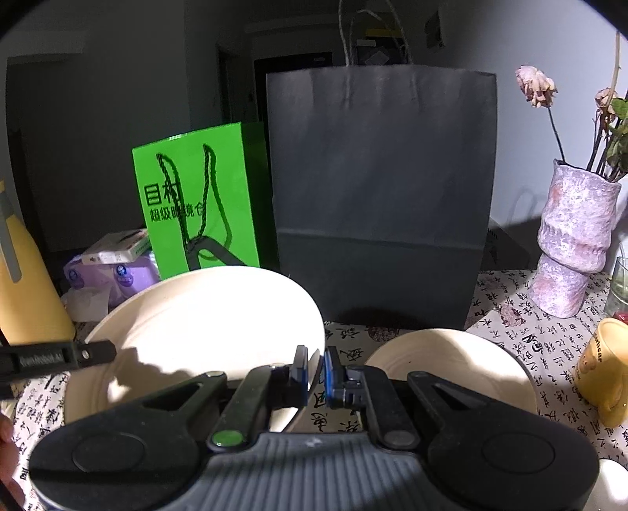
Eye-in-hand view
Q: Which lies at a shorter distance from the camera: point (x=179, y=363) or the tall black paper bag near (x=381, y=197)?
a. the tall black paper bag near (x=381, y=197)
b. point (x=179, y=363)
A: b. point (x=179, y=363)
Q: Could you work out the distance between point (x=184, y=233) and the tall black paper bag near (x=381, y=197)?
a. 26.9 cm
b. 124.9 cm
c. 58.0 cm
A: a. 26.9 cm
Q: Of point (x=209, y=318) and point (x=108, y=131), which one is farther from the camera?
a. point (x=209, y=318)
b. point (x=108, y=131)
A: b. point (x=108, y=131)
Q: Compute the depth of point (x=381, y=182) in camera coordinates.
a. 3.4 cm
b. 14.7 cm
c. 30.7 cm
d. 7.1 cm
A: c. 30.7 cm
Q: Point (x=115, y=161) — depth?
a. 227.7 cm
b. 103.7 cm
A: a. 227.7 cm
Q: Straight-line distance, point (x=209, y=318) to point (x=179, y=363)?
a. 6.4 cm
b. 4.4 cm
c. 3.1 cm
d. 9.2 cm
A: b. 4.4 cm
